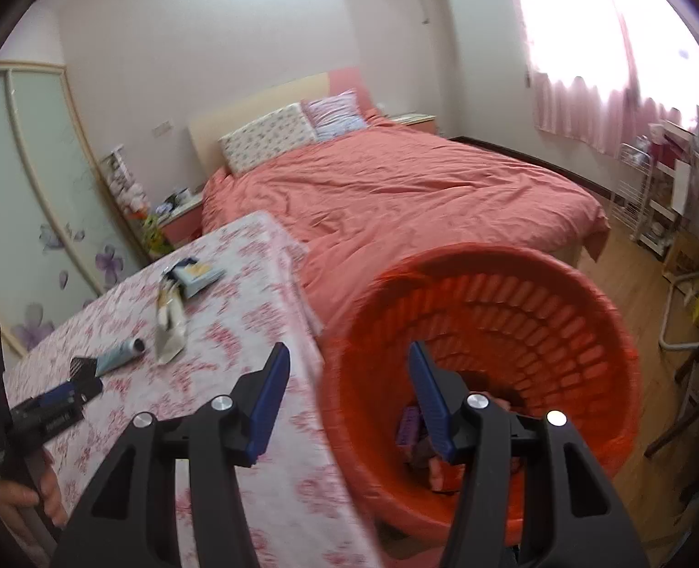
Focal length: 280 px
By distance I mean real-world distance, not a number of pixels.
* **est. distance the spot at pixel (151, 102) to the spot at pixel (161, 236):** 114 centimetres.
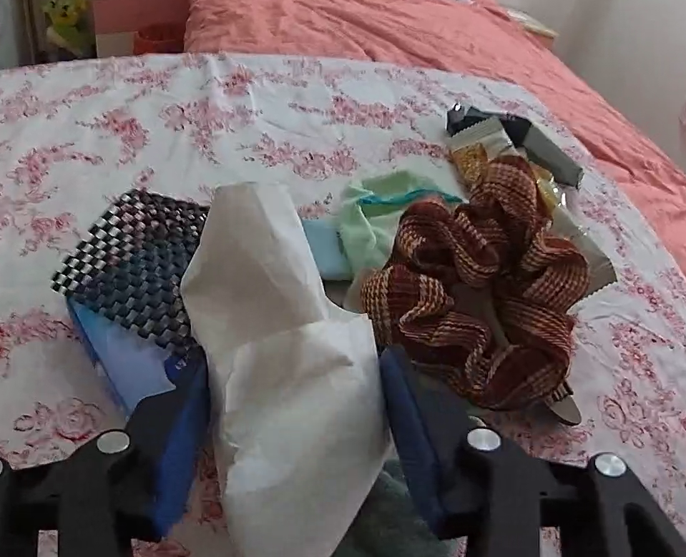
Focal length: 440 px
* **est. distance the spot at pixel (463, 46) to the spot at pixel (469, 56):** 9 centimetres.
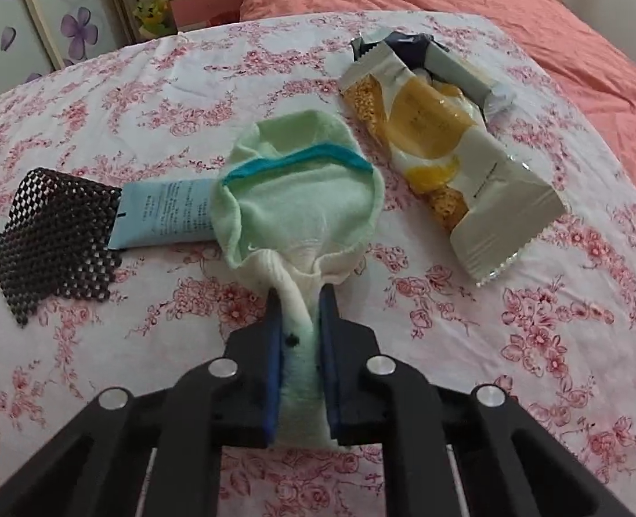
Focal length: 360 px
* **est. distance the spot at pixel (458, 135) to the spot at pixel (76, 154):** 24 centimetres.
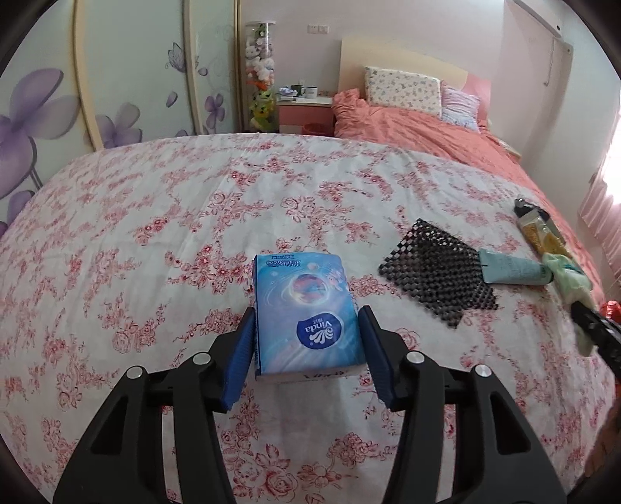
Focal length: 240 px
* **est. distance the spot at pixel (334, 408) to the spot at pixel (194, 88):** 161 centimetres.
